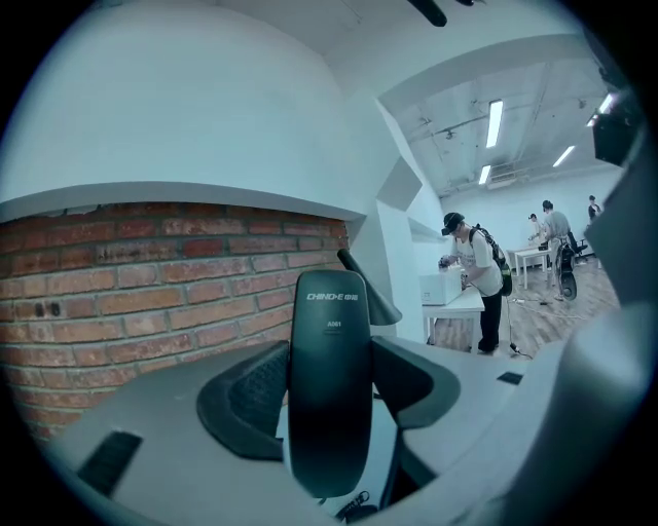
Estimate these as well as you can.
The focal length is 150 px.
Find the handset. Give the pixel, then the depth in cm. It may not be in the frame, in which case answer "None".
Answer: <330, 390>, 7.4 centimeters
I want the one farther from the camera, the point at <224, 136> or the point at <188, 205>. Tell me briefly.
Answer: Probably the point at <188, 205>.
Find the depth of the point at <258, 304>. Tell me briefly.
Answer: Looks like 42.9 centimeters.
